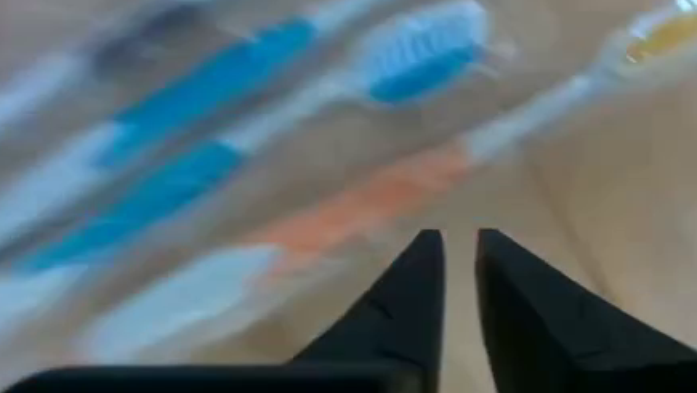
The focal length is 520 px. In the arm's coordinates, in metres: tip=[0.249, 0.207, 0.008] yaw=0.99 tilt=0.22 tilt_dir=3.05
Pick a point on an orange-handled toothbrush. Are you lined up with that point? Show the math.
Orange-handled toothbrush: at (388, 188)
Going straight down, the gripper lands at: (470, 226)
Gap right in the image ≈ -0.020 m
Gap up in the image ≈ 0.010 m
Image right, in the arm's axes = (cos(yaw), sin(yaw)) = (cos(0.99), sin(0.99)) = (0.549, 0.836)
Image up, in the arm's axes = (-sin(yaw), cos(yaw)) = (-0.836, 0.549)
Move = gap right * image right + gap up * image up = -0.020 * (0.549, 0.836) + 0.010 * (-0.836, 0.549) = (-0.019, -0.011) m
Target = tip + move = (0.249, 0.207) + (-0.019, -0.011) = (0.230, 0.196) m
Distance to move = sqrt((-0.019)^2 + (-0.011)^2) = 0.022 m
Lined up (within 0.02 m)? 0.022 >= 0.02, so no
